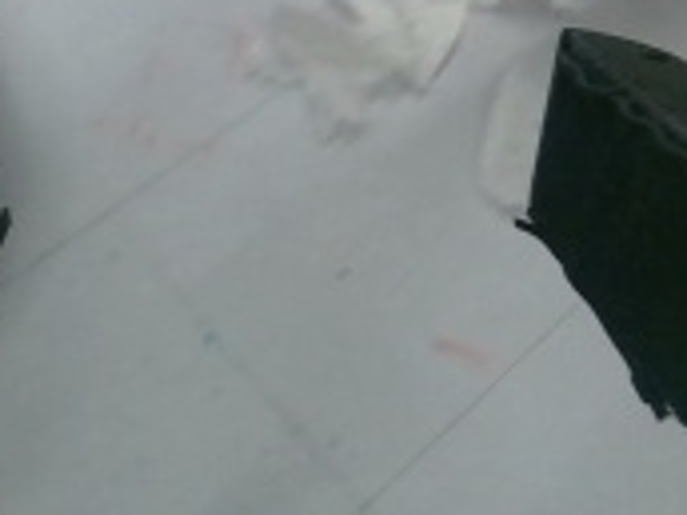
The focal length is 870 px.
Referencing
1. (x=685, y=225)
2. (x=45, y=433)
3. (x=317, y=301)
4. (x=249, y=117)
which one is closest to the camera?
(x=685, y=225)

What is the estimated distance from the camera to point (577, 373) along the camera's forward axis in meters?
0.208

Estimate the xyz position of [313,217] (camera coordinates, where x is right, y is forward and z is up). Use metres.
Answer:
(-0.008, 0.221, 0.010)

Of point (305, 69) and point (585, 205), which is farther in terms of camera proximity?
point (305, 69)

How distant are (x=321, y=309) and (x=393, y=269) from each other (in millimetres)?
21

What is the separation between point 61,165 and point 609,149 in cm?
15.9

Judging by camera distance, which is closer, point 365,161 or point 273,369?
point 273,369

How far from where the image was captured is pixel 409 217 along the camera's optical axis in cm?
22.3

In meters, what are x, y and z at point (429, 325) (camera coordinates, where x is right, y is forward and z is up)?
(0.019, 0.211, -0.015)

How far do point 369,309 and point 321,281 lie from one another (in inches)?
0.52

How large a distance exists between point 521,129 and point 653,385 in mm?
147

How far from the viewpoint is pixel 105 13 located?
0.244m

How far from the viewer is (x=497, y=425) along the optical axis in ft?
0.662

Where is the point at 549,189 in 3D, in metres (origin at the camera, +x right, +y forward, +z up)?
(0.025, 0.114, 0.009)

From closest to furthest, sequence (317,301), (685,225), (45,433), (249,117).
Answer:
(685,225)
(45,433)
(317,301)
(249,117)

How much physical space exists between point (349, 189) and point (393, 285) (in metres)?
0.028

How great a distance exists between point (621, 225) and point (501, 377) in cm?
11.1

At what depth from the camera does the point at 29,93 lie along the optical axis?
23.0 centimetres

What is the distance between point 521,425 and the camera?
0.202 meters

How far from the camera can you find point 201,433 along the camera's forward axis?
0.195 meters

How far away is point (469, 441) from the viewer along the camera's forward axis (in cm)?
19.9

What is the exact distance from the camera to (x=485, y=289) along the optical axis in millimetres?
216

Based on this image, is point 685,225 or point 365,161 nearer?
point 685,225
